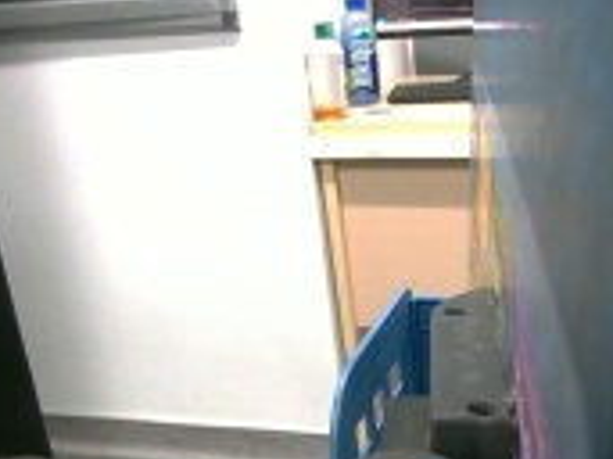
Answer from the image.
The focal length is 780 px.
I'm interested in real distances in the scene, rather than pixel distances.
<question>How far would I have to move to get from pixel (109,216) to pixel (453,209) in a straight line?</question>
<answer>0.71 m.</answer>
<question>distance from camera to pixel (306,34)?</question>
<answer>1.45 m.</answer>
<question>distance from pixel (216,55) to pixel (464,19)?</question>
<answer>0.58 m.</answer>
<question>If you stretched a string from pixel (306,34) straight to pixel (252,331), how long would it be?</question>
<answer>0.61 m.</answer>
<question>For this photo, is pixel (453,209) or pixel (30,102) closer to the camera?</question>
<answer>Pixel (453,209).</answer>
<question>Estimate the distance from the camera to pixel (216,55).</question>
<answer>1.50 m.</answer>
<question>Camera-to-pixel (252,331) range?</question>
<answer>1.67 m.</answer>
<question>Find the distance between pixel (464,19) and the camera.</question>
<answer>1.75 m.</answer>
